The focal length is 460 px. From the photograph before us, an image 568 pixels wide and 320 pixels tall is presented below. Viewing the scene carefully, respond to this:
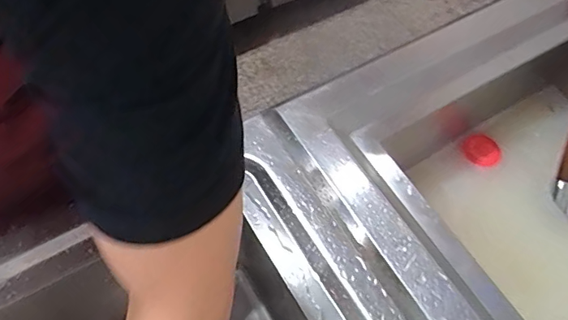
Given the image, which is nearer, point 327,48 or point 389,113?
point 389,113

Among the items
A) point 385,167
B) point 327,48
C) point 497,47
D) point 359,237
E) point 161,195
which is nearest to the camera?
point 161,195

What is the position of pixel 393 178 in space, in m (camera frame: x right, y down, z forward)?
(0.121, 0.020, 0.508)

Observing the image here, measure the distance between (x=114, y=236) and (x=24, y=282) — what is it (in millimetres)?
272

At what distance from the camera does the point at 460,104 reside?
0.694 metres

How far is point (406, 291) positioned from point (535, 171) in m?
0.372

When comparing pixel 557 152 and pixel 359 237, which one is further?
pixel 557 152

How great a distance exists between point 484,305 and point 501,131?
389mm

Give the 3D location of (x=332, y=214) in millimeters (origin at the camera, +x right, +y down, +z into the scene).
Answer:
(49, 55, 468)

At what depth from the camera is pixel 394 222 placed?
46.0 cm

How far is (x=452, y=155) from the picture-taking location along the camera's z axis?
70.8cm

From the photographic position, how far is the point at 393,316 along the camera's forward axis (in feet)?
1.378

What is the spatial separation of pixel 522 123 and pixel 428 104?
27.3 centimetres

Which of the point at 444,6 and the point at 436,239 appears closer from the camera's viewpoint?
the point at 436,239

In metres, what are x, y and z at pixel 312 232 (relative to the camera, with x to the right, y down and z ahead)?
(0.029, 0.072, 0.461)

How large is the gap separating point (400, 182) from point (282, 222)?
0.140 m

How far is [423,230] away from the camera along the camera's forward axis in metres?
0.476

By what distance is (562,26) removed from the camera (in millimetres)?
608

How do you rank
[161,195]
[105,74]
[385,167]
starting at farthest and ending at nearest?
[385,167] → [161,195] → [105,74]

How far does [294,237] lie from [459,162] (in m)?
0.358

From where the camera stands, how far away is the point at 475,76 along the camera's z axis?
593 mm

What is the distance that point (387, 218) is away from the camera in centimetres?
46.1

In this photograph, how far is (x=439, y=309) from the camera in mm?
421
